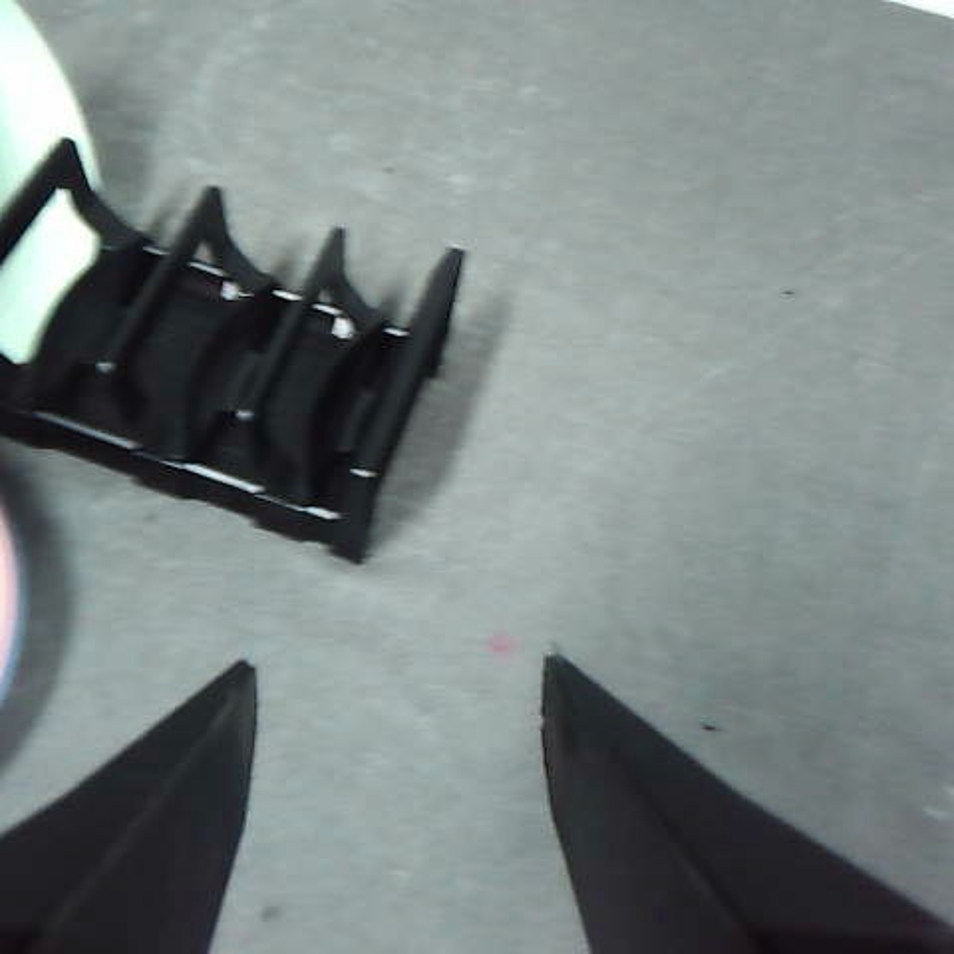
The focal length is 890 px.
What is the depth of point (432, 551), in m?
0.39
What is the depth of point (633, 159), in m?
0.52
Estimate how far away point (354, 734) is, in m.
0.35
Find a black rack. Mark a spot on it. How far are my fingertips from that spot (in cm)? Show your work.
Where the fingertips would meet: at (404, 689), depth ≈ 12.3 cm
Black rack: at (175, 366), depth ≈ 40.4 cm
Ahead = object depth − fingertip depth = 40.4 − 12.3 = 28.1 cm
Right of the fingertips ≈ -10.1 cm
Down from the fingertips ≈ -7.8 cm
Distance = √(ahead² + right² + down²) = √(28.1² + (-10.1)² + (-7.8)²) = 30.9 cm
